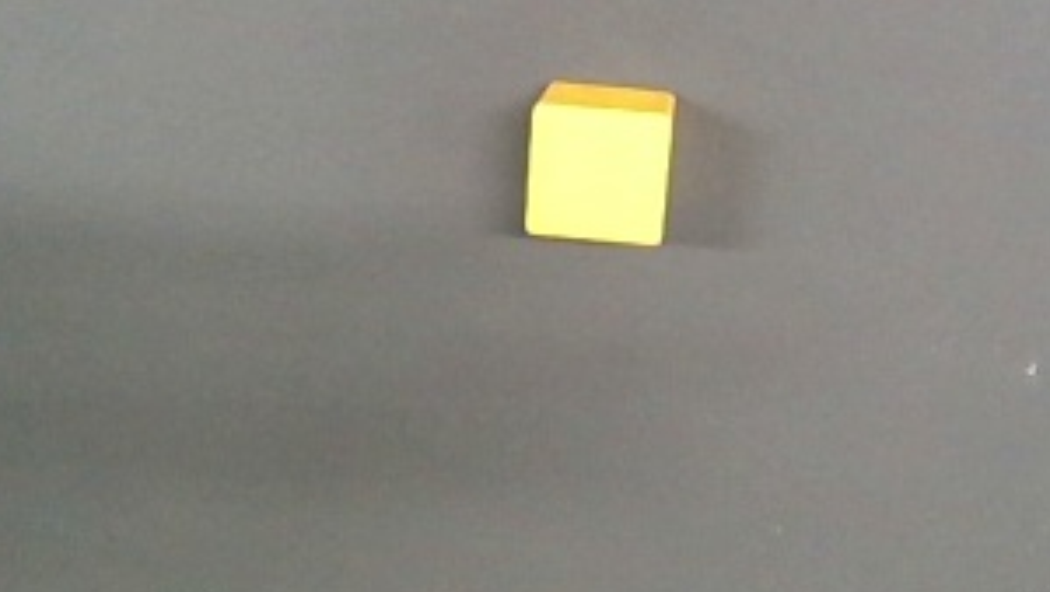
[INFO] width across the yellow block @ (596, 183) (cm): 5.1
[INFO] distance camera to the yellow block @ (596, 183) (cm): 50.0
